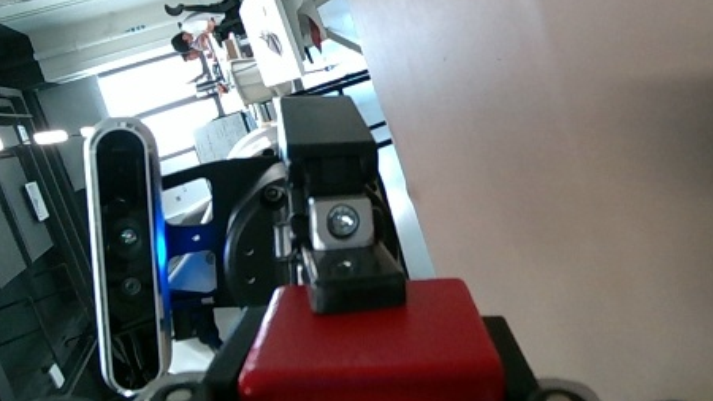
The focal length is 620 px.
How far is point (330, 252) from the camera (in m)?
0.155
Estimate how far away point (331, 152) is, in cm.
17.6
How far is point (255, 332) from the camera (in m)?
0.141
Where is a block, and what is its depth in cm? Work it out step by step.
Position in the image: (363, 373)
Endpoints: (238, 389), (504, 389)
Span in pixels = 504 - 238 = 266 px
Real span ≈ 5.1 cm
Depth = focal length × real span / span in pixels = 620 × 5.1 / 266 = 11.9 cm
